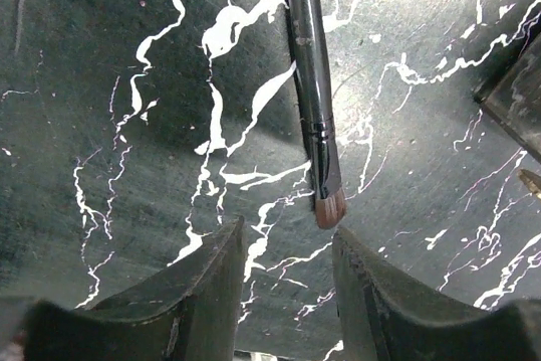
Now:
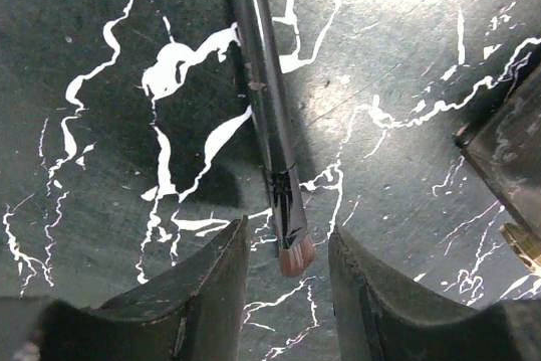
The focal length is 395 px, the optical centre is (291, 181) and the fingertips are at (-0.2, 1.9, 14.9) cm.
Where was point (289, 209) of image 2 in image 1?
[325, 163]
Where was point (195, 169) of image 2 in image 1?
[243, 124]
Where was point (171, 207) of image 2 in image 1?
[220, 161]
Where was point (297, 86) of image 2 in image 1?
[335, 45]
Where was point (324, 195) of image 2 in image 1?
[356, 149]
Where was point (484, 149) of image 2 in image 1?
[500, 103]
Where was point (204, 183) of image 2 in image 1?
[250, 137]
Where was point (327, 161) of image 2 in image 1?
[359, 116]
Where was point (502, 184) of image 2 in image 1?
[519, 132]
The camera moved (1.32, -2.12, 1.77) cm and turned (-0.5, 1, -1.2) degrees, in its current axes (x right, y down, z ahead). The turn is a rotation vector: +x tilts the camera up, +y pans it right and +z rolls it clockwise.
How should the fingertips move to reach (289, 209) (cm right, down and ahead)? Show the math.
Match in image 1: (325, 163)
Lens distortion: small
With the camera's turn undone = (325, 163) rotated by (0.5, -1, 1.2) degrees = (318, 160)
Parallax in y = 160 - 209 = -49 px
Pixels from centre = 160 - 181 = -21 px
Depth = (focal length × move down - pixels from centre × move ahead) / parallax = (395 × (-2.12) - (-21) × 1.77) / (-49) = (-837.4 - (-37.17)) / (-49) = -800.23 / (-49) = 16.3 cm
Right of the camera = (x - centre x) × depth / focal length = (289 - 291) × 16.3 / 395 = -0.1 cm
Down from the camera = (y - centre y) × depth / focal length = (209 - 181) × 16.3 / 395 = 1.2 cm
Offset = (right, down, depth) - fingertips = (-0.1, 1.2, 16.3) - (-0.2, 1.9, 14.9) = (0.1, -0.7, 1.4) cm
Would closing now pinch that exact spot? maybe
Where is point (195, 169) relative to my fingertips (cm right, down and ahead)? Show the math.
Match in image 1: (243, 124)
Lens distortion: small
With the camera's turn undone = (243, 124) rotated by (0.5, -1, 1.2) degrees = (237, 119)
Parallax in y = 119 - 169 = -50 px
Pixels from centre = 119 - 181 = -62 px
Depth = (focal length × move down - pixels from centre × move ahead) / parallax = (395 × (-2.12) - (-62) × 1.77) / (-50) = (-837.4 - (-109.74)) / (-50) = -727.66 / (-50) = 14.6 cm
Right of the camera = (x - centre x) × depth / focal length = (195 - 291) × 14.6 / 395 = -3.5 cm
Down from the camera = (y - centre y) × depth / focal length = (169 - 181) × 14.6 / 395 = -0.4 cm
Offset = (right, down, depth) - fingertips = (-3.5, -0.4, 14.6) - (-0.2, 1.9, 14.9) = (-3.3, -2.3, -0.3) cm
Would closing now pinch that exact spot? no
